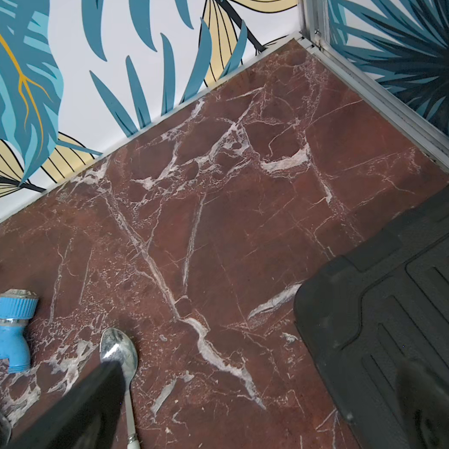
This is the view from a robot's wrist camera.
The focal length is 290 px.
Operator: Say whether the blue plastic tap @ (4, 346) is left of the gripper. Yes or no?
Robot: yes
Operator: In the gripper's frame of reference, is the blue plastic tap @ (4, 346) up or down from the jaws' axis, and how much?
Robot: 7.4 inches down
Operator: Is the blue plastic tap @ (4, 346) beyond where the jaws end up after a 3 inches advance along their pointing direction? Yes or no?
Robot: yes
